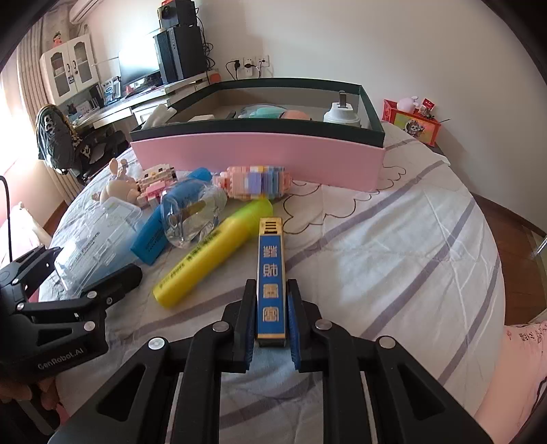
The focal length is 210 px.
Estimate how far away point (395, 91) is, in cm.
88.0
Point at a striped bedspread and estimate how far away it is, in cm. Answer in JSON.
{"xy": [393, 239], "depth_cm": 13.5}
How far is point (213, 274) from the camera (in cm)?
13.1
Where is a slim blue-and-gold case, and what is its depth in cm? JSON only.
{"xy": [271, 273], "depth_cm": 10.7}
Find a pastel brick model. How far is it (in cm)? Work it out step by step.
Pixel: (255, 183)
Endpoints: (254, 166), (254, 198)
Span in pixels = 198 - 166 = 32 px
Physical span ~ 2.3 cm
Depth = focal length * physical span / span in pixels = 210 * 2.3 / 32 = 15.1 cm
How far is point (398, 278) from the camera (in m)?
0.115
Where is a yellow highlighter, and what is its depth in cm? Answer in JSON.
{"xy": [215, 253], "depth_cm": 12.3}
